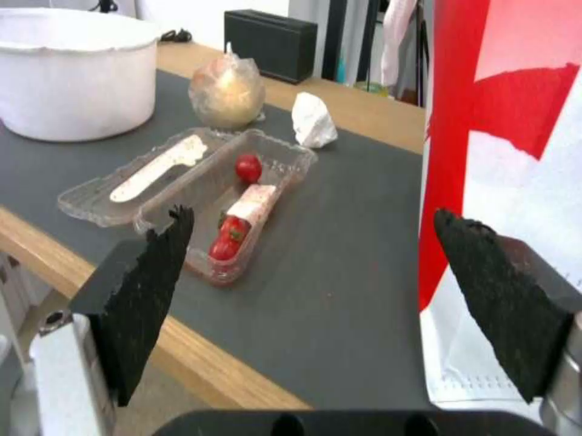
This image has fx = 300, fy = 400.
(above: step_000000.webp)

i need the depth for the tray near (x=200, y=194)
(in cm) 31.1 cm
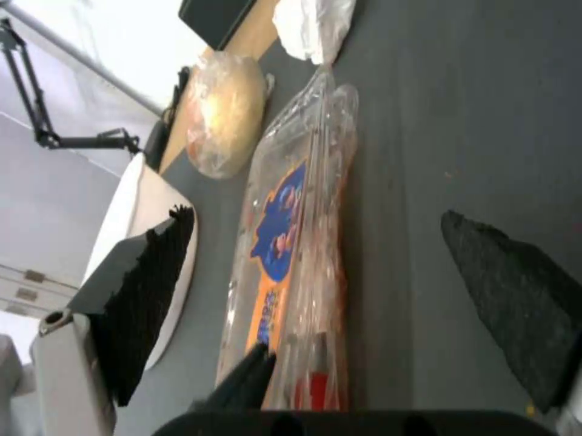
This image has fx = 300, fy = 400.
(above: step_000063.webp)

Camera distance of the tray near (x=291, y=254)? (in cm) 17.3 cm
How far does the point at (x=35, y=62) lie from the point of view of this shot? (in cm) 83.3 cm
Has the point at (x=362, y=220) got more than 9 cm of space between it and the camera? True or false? true
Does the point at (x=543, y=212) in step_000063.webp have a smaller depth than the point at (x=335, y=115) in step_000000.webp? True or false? true
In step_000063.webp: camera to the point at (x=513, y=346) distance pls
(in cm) 8.3 cm
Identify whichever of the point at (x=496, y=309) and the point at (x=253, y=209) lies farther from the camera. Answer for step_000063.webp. the point at (x=253, y=209)
